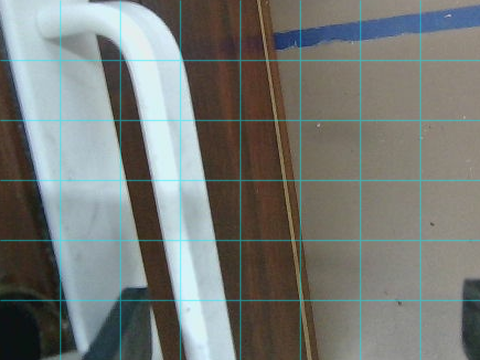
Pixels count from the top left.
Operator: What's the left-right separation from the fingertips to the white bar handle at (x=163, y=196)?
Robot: 36 mm left
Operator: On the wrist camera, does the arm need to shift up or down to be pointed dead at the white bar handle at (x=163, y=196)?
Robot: up
